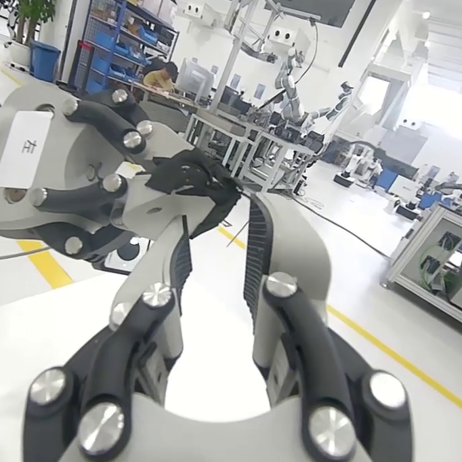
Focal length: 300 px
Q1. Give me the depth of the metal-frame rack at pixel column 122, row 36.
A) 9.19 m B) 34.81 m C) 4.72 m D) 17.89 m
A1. C

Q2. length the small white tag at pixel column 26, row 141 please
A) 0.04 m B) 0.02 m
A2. A

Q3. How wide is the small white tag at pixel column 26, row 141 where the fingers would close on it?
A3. 0.02 m

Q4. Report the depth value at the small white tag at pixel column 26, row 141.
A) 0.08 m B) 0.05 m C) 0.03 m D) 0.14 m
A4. D

